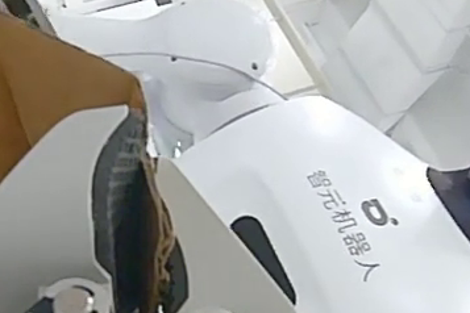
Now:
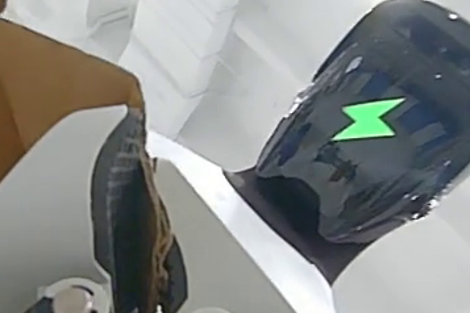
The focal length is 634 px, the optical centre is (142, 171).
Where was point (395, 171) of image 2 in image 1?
out of view
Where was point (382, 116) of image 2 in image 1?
out of view
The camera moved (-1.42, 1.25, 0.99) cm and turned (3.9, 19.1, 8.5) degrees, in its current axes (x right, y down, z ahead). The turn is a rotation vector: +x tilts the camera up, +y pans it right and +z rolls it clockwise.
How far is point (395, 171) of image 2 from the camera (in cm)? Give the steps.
Same point in image 1: out of view, so can't triangulate
Depth by eye ≈ 50.6 cm
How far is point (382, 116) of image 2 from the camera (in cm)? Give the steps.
Same point in image 1: out of view, so can't triangulate
Depth by eye ≈ 51.8 cm
